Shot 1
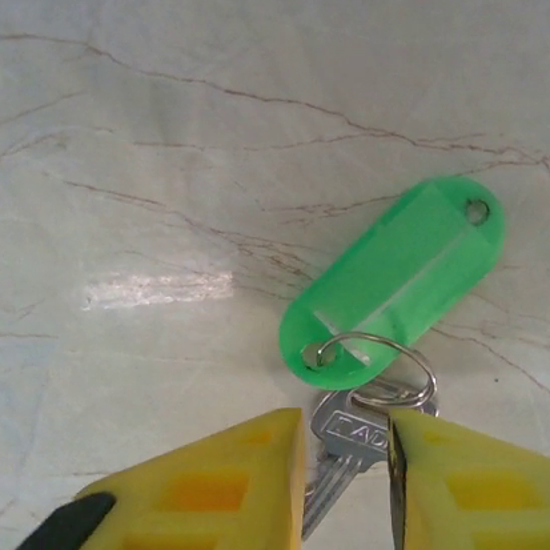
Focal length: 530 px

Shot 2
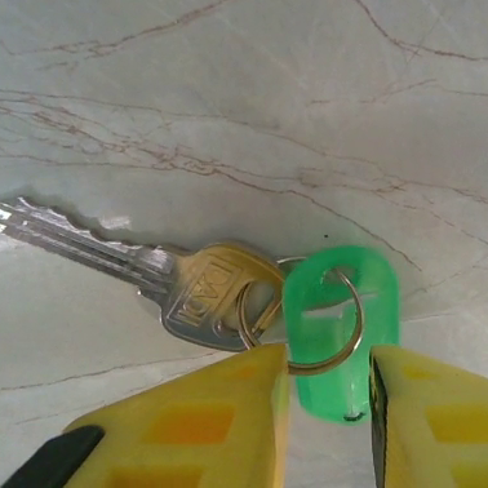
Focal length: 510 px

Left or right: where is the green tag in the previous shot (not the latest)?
Right.

